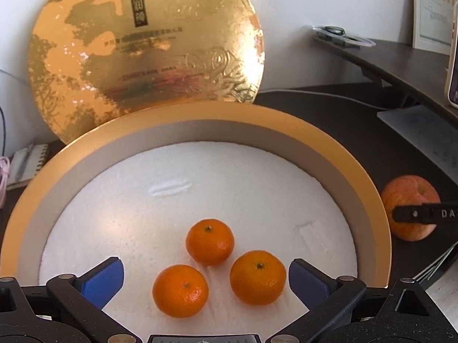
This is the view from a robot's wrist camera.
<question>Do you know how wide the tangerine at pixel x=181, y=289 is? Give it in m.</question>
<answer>The tangerine at pixel x=181, y=289: about 0.044 m.</answer>
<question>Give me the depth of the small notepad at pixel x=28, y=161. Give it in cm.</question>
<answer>41.8 cm from the camera.</answer>
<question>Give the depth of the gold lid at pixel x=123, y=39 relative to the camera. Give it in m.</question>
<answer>Around 0.332 m.</answer>
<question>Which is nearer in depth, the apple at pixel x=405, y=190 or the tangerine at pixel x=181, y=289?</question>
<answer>The nearer one is the tangerine.</answer>
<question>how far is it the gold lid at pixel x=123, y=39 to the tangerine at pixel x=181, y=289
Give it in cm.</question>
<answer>About 33.6 cm.</answer>
